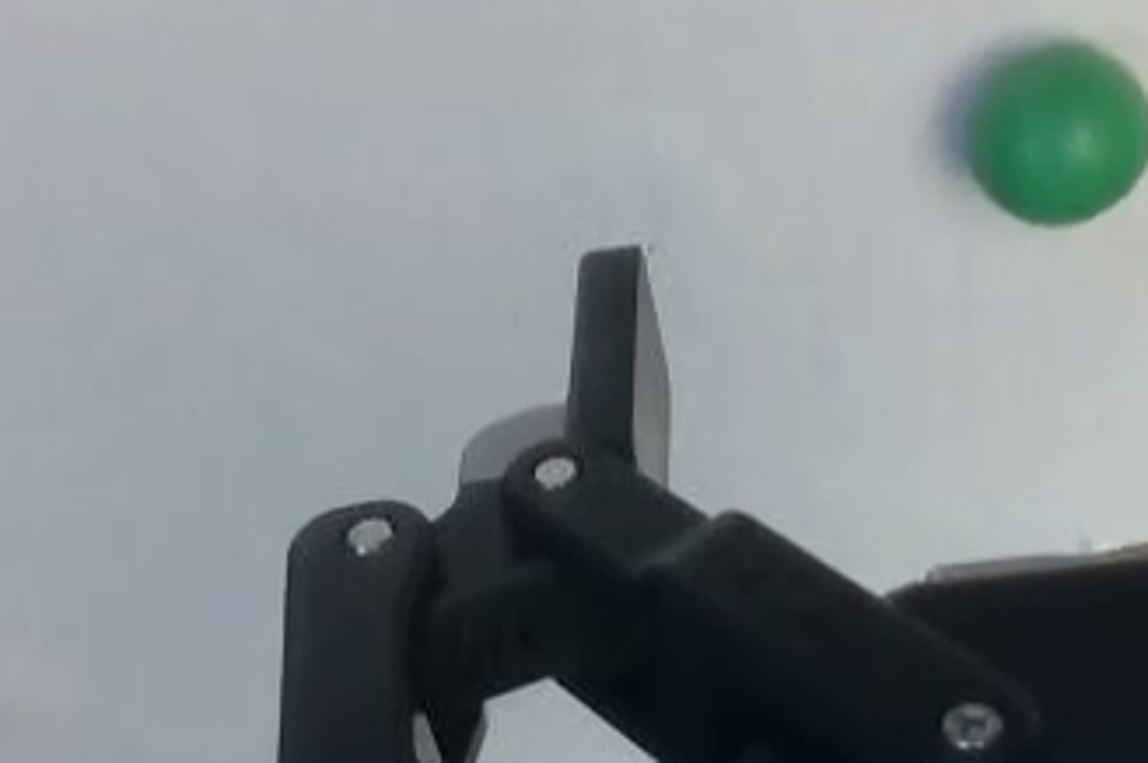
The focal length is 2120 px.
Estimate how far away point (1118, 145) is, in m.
0.503
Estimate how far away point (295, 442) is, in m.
0.618
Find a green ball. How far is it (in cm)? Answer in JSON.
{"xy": [1058, 134], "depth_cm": 49.9}
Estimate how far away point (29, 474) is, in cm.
63.0
